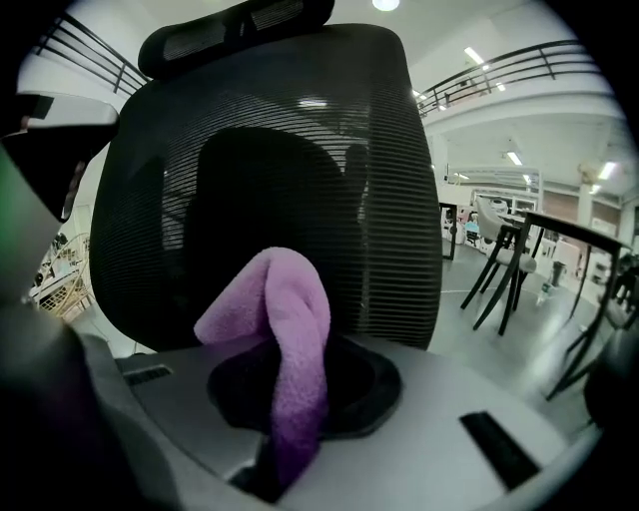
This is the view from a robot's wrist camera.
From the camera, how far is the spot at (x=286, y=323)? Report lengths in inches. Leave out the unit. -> 3.2
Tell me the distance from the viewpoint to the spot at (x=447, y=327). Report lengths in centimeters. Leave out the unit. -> 65.2
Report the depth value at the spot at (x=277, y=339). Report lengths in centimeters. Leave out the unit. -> 8.0
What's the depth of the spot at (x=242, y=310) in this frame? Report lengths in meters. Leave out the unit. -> 0.094
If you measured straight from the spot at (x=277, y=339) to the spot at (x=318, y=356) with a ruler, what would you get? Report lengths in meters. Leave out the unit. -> 0.026
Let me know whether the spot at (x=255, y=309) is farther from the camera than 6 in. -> no
